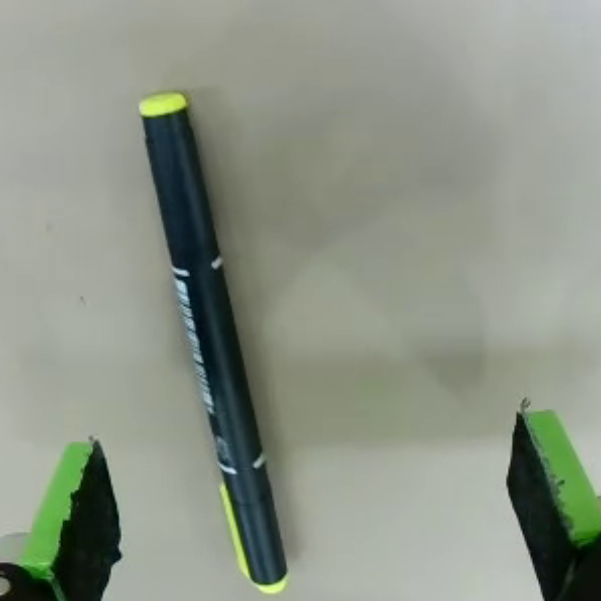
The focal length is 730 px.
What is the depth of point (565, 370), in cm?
16.0
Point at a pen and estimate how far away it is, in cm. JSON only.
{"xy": [166, 119], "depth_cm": 13.6}
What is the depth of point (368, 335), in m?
0.16
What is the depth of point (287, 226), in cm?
15.2
